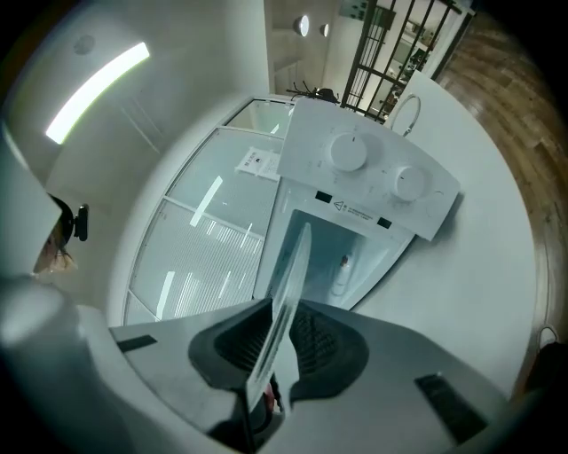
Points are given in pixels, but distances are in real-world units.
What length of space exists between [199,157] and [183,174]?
0.26 meters

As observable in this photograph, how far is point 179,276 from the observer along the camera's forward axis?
0.95 m

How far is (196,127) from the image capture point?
54.49 inches

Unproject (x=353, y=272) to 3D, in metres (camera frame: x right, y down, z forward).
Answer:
(0.170, 0.099, 0.302)

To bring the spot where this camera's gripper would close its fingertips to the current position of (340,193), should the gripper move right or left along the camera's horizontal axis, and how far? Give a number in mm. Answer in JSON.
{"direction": "right", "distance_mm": 79}

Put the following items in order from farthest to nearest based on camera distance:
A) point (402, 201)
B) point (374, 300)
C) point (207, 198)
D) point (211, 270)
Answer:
point (207, 198)
point (211, 270)
point (374, 300)
point (402, 201)

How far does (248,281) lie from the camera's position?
3.122ft

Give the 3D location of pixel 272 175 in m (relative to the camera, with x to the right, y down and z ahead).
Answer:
(-0.110, -0.519, 1.159)

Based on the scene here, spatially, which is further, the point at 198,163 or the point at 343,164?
the point at 198,163

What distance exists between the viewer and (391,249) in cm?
19.4

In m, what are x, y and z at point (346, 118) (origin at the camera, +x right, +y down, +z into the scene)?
(0.067, -0.122, 0.111)

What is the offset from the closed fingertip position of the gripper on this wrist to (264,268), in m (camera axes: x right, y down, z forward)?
(-0.035, 0.022, 0.168)

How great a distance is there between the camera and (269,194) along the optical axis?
1122 mm

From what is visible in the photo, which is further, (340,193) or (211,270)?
(211,270)

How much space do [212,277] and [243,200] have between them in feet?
2.24

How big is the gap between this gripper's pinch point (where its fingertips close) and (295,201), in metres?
0.14

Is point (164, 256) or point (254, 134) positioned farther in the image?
point (254, 134)

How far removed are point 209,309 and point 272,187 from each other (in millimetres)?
1132

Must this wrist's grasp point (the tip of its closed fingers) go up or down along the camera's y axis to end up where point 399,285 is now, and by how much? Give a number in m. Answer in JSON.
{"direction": "down", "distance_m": 0.046}

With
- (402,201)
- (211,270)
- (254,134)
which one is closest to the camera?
(402,201)

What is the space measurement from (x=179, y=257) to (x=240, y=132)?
4.866 ft

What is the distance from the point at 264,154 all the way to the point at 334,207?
50.91 inches

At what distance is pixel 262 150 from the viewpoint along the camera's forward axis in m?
1.23

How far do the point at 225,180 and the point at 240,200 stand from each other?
0.940ft

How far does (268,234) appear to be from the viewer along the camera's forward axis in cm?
23.5

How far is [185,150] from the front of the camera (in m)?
1.28

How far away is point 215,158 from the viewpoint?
1236mm
